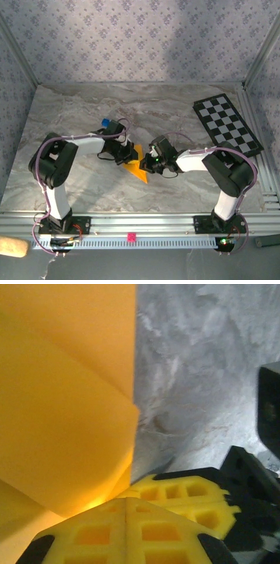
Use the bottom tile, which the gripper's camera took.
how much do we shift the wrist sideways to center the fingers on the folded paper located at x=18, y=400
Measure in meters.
0.029 meters to the left

